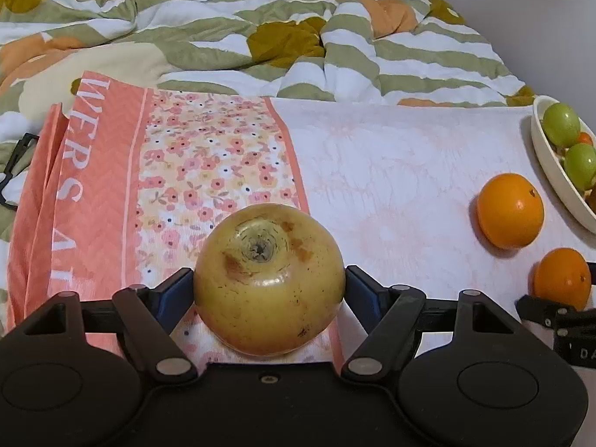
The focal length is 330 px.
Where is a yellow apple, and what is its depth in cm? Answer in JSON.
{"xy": [269, 279], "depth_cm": 12.0}
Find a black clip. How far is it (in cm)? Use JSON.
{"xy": [8, 172], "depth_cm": 41.0}
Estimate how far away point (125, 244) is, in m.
0.183
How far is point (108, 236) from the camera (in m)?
0.185
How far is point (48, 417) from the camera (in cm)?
3.8
